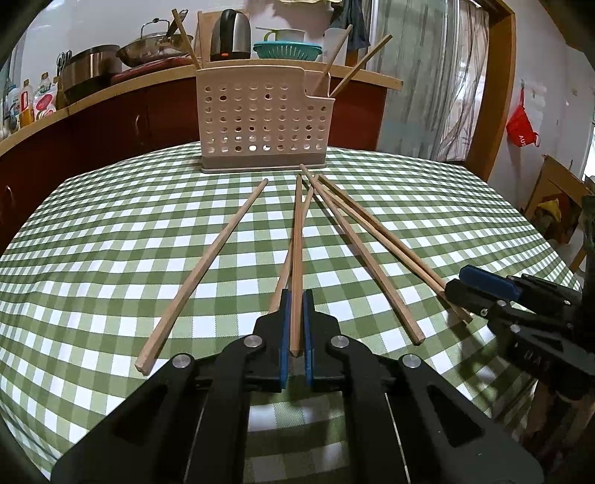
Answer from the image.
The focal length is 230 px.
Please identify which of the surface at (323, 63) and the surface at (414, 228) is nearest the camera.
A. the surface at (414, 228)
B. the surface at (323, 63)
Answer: A
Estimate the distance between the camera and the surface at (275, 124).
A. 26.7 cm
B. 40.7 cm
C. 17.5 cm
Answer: A
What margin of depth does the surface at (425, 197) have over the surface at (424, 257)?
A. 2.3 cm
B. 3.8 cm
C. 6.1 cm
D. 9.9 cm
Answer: D
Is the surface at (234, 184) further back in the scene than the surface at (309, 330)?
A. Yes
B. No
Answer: A
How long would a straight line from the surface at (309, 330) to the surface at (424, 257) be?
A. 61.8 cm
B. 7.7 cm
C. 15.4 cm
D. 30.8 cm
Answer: C
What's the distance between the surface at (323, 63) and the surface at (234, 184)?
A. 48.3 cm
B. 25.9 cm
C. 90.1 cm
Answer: A
